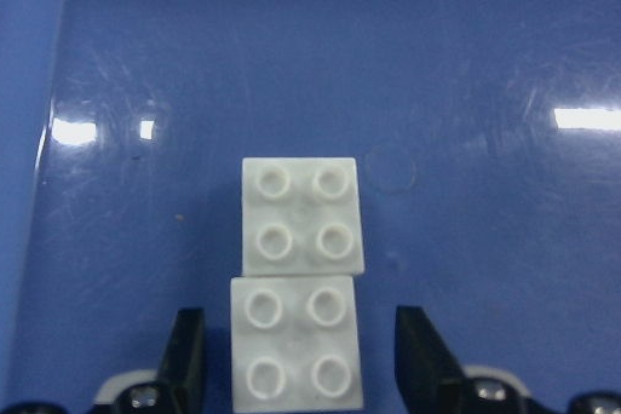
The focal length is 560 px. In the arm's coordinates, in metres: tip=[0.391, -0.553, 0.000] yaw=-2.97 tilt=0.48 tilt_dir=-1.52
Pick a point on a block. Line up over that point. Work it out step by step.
Block: pixel (294, 323)
Going straight down, the gripper lands at: (300, 342)
Error right in the image ≈ -0.004 m
Error up in the image ≈ 0.004 m
Image right, in the arm's axes = (cos(yaw), sin(yaw)) = (cos(-2.97), sin(-2.97)) = (-0.985, -0.171)
Image up, in the arm's axes = (-sin(yaw), cos(yaw)) = (0.171, -0.985)
Move = error right * image right + error up * image up = -0.004 * (-0.985, -0.171) + 0.004 * (0.171, -0.985) = (0.005, -0.003) m
New position = tip + move = (0.391, -0.553) + (0.005, -0.003) = (0.396, -0.556) m
Distance to move = sqrt(0.005^2 + (-0.003)^2) = 0.006 m
Lined up to begin with (within 0.02 m)? 0.006 < 0.02, so yes
